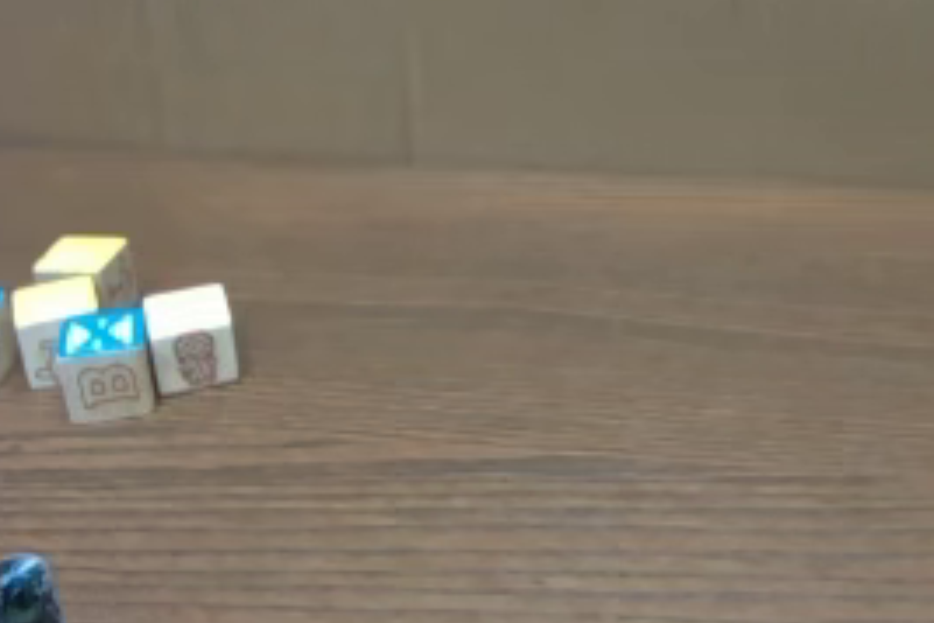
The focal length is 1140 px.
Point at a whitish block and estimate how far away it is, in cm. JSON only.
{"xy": [187, 316], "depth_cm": 43.7}
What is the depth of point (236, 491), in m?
0.391
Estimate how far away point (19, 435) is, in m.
0.416
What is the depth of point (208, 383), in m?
0.446
